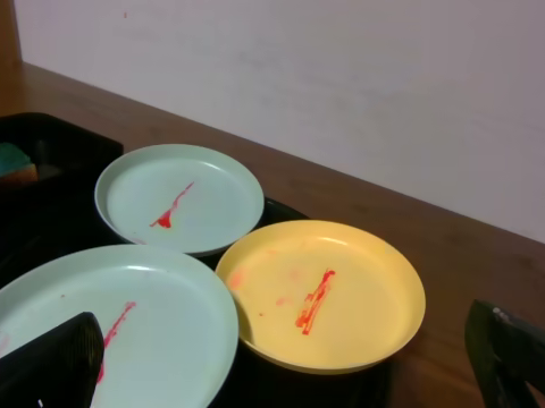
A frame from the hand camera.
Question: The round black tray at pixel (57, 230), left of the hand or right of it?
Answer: left

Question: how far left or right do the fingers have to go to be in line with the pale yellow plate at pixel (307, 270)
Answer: right 32 millimetres

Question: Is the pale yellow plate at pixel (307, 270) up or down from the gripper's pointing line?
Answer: down

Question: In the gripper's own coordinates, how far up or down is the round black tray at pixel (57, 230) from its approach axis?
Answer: down 107 millimetres

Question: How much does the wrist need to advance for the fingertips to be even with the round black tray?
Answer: around 249 millimetres

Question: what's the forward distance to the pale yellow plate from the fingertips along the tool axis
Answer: around 232 millimetres

